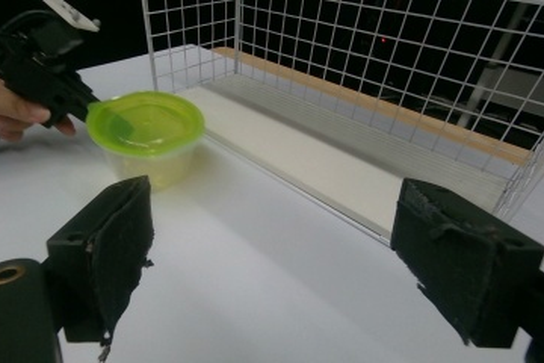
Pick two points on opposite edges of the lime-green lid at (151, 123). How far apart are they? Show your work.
Physical size: about 10.7 cm
Edges: (87, 131), (203, 117)
Size in the image = sqrt((203 - 87)^2 + (131 - 117)^2) = 117 px
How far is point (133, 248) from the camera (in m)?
0.082
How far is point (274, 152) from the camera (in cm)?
36.2
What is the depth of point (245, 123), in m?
0.410
